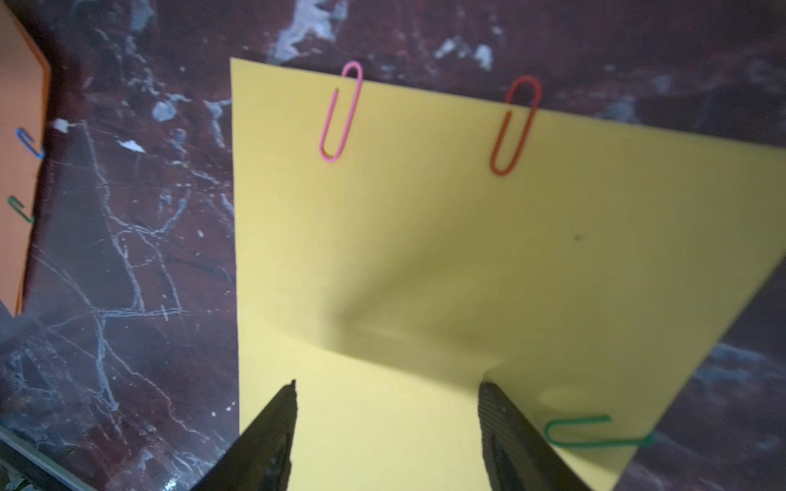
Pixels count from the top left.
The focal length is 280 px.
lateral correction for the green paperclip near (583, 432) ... right
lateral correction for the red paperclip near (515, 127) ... right
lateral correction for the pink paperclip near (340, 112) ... left
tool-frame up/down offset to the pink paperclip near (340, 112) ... up: 8.3 cm
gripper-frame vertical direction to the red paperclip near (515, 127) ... up
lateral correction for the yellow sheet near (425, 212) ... right
